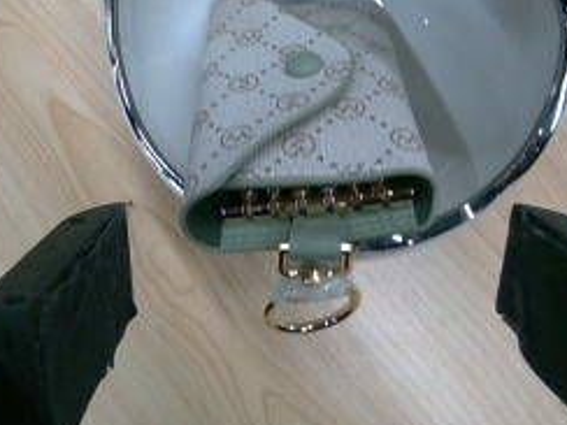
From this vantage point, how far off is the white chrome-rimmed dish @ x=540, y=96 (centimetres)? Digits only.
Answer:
12.6
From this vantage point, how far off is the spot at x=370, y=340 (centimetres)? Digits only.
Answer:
21.9
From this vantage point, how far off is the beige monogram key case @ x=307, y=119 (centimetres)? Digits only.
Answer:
13.2
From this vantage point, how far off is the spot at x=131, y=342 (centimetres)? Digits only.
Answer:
21.1
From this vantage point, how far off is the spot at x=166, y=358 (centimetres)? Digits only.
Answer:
21.1
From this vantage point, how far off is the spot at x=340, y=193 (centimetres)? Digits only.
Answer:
13.0
